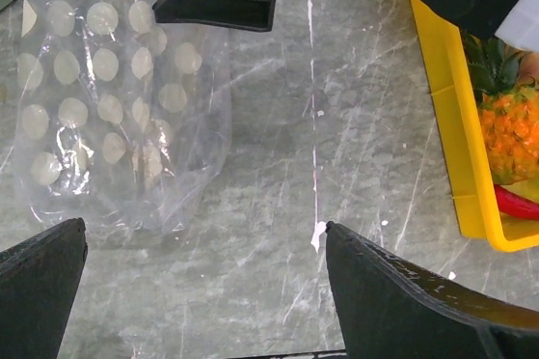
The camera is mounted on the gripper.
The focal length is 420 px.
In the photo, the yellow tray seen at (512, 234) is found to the right of the gripper.
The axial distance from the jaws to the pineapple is 222 millimeters.
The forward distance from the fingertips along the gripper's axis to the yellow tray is 161 millimeters.
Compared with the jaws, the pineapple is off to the right.
